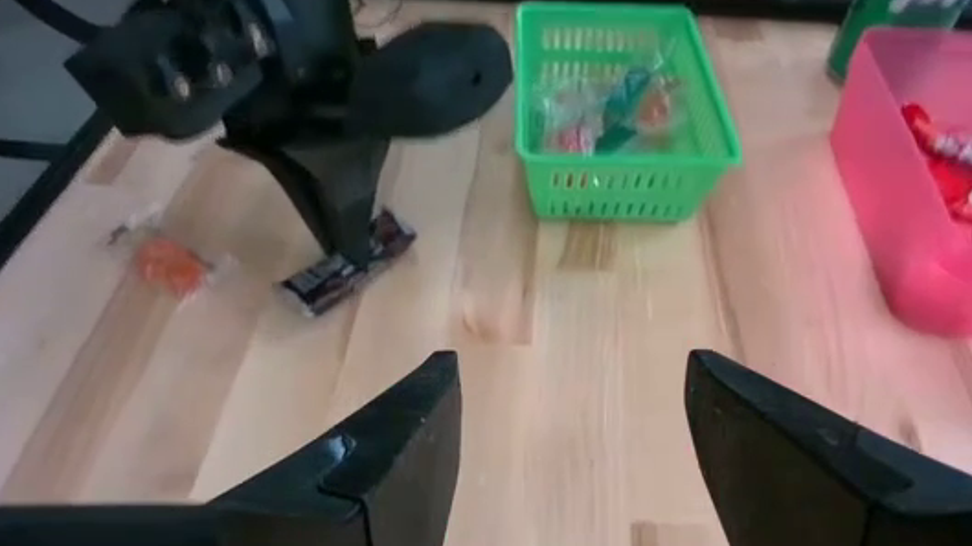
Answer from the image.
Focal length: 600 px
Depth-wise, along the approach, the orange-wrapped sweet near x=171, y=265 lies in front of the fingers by 0.19 metres.
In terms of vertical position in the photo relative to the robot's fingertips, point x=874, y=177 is further up.
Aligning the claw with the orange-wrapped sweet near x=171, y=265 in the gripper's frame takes 0.20 metres left and 0.04 metres down.
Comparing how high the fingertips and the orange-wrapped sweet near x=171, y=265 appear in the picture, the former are lower.
